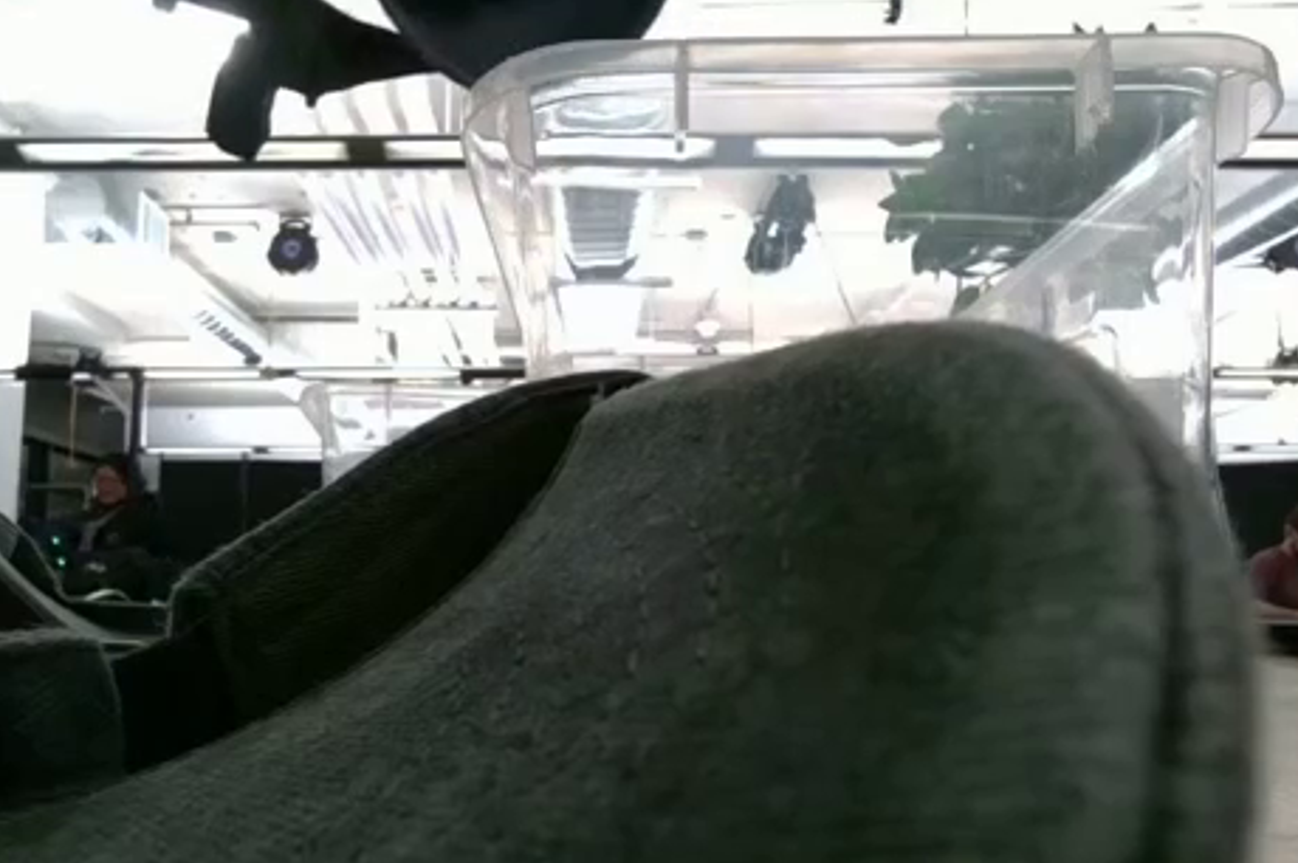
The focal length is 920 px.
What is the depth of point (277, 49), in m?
0.444
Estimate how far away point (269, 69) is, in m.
0.452
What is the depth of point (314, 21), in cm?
46.4
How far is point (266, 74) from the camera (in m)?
0.456
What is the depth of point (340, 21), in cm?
47.2
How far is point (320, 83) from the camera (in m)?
0.457
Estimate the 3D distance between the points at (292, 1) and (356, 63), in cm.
4.1
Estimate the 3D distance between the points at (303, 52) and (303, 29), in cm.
1.9
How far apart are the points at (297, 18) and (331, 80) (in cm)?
3.5
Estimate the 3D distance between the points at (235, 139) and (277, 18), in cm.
6.3
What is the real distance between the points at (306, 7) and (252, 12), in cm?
6.1
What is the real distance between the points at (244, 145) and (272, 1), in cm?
8.0
